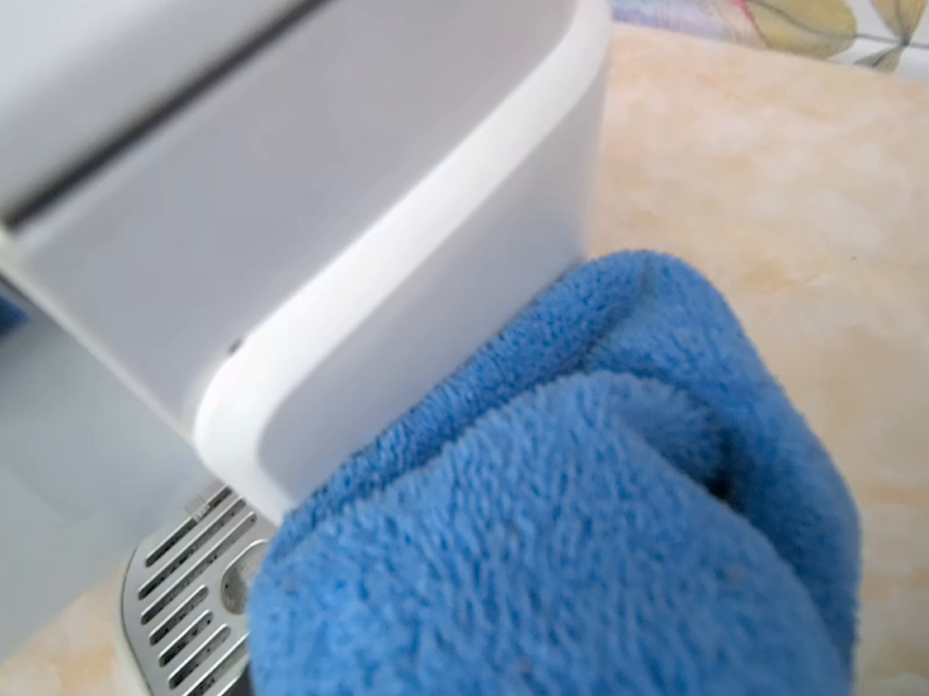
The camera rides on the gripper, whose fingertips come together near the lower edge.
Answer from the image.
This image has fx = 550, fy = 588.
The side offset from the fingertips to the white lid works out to 2.4 cm to the left.
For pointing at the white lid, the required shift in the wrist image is up.
